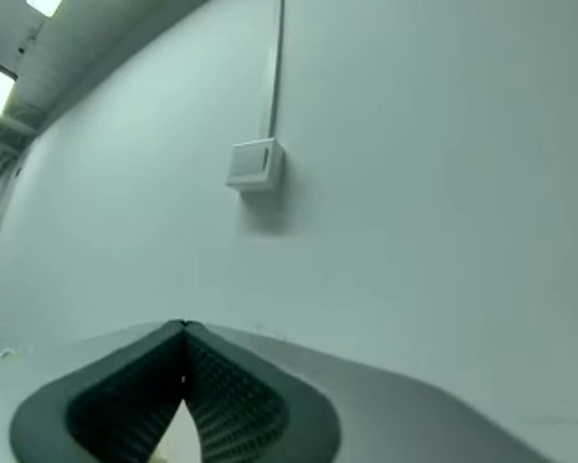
<question>the surface at (49, 181) or the surface at (343, 280) nearer to camera</question>
<answer>The surface at (343, 280)</answer>
<question>distance from the surface at (197, 42) to the surface at (49, 181) in m?</question>
<answer>1.32 metres</answer>
<question>Where along the depth axis is the surface at (197, 42), counting from the camera in m?</question>
<answer>0.76 metres</answer>
<question>What's the distance from my viewpoint to the surface at (404, 27) in m?</question>
<answer>0.43 metres</answer>
<question>0.78 metres: is the surface at (31, 107) farther than that from the camera?</question>
<answer>Yes</answer>
<question>Checking: how far is the surface at (170, 29) from my camera right now in m?</question>
<answer>0.92 metres</answer>
